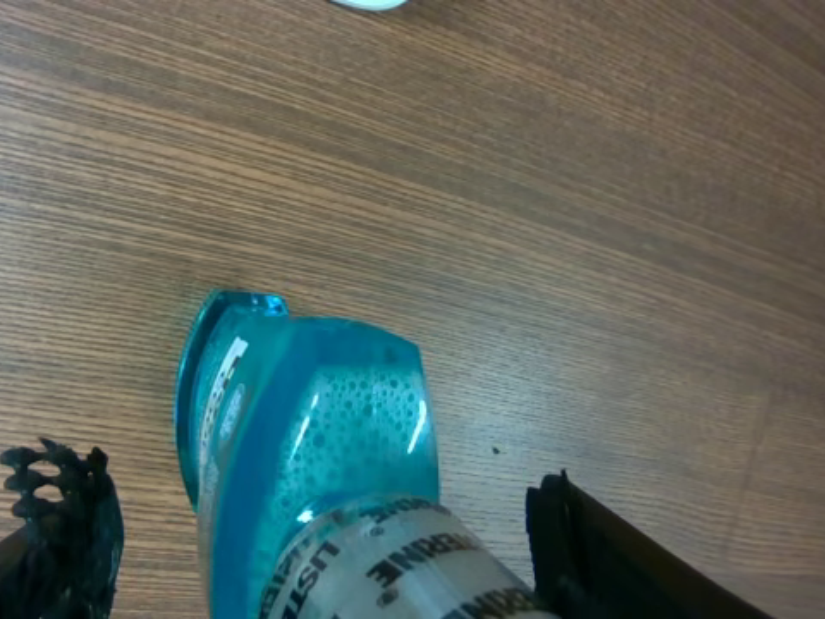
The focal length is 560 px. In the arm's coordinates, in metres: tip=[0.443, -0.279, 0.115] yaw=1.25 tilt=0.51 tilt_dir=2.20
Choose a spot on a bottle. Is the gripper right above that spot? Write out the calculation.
Bottle: pixel (303, 429)
Spot straight below the gripper: (326, 507)
Error right in the image ≈ -0.005 m
Error up in the image ≈ 0.014 m
Image right, in the arm's axes = (cos(yaw), sin(yaw)) = (cos(1.25), sin(1.25)) = (0.315, 0.949)
Image up, in the arm's axes = (-sin(yaw), cos(yaw)) = (-0.949, 0.315)
Move = error right · image right + error up · image up = -0.005 · (0.315, 0.949) + 0.014 · (-0.949, 0.315) = (-0.015, 0.000) m
New position = tip + move = (0.443, -0.279) + (-0.015, 0.000) = (0.428, -0.279) m
Length of the move = √((-0.015)² + 0.000²) = 0.015 m
Lined up (within 0.02 m)? 0.015 < 0.02, so yes
